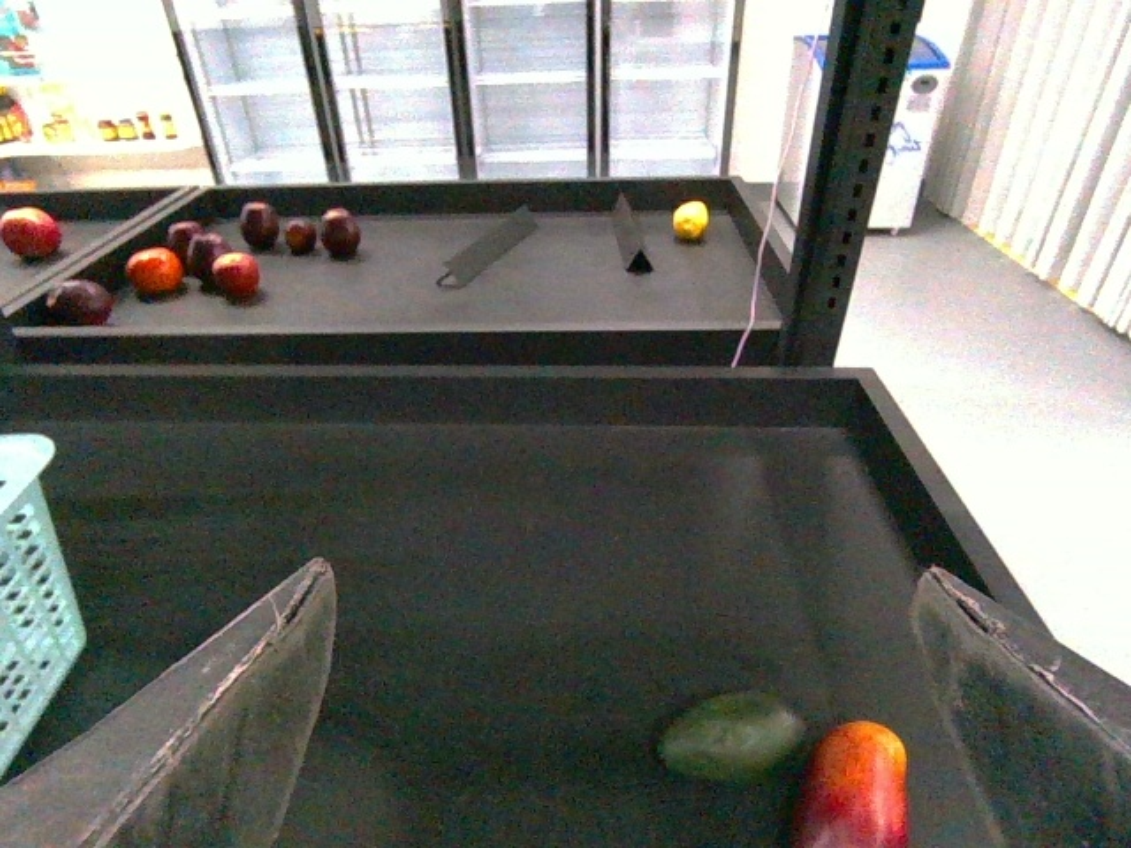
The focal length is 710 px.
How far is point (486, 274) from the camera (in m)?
1.253
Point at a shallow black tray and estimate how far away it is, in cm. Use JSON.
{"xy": [578, 552], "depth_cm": 67.2}
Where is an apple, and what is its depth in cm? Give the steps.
Position in the image: (29, 230)
Opposite edges: (30, 207), (30, 257)
Apparent span = 257 - 207 = 50 px
Physical span: about 9.7 cm
Depth = focal length * physical span / apparent span = 710 * 9.7 / 50 = 137.7 cm
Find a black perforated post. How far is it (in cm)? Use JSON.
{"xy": [873, 30], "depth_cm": 62.9}
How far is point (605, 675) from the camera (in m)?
0.551
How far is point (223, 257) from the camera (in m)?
1.196
